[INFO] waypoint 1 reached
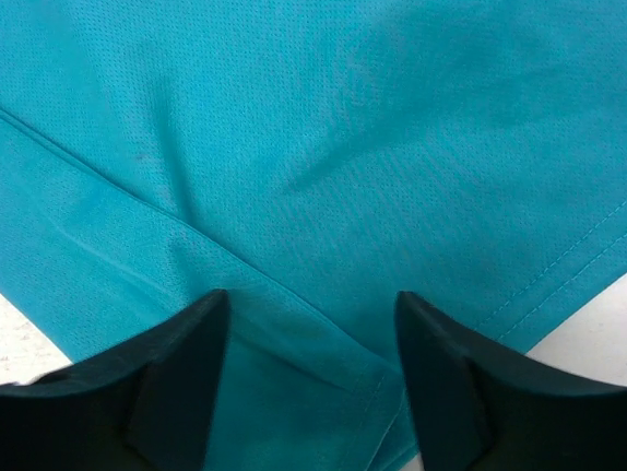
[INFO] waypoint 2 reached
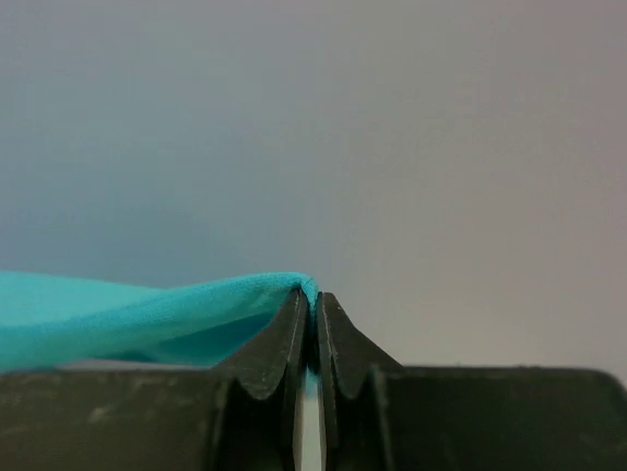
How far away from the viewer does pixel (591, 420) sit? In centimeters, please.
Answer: About 3.0cm
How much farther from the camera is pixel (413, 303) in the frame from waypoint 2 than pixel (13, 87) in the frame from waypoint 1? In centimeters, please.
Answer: 27.8cm
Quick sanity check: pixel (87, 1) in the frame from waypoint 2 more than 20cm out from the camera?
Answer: Yes
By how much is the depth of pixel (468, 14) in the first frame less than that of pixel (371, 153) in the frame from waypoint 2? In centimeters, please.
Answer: 18.9cm
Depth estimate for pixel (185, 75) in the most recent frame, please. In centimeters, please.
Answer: About 30.5cm
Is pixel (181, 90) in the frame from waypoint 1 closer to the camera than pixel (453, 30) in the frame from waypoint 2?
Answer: Yes
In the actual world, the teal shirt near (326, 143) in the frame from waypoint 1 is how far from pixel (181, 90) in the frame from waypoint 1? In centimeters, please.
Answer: About 5.9cm
